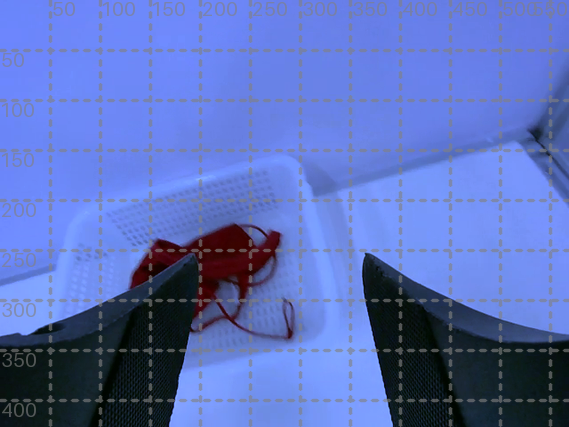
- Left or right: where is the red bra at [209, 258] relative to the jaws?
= left
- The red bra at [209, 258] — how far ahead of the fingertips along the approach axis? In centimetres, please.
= 19.1
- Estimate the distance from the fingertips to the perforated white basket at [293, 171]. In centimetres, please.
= 33.4
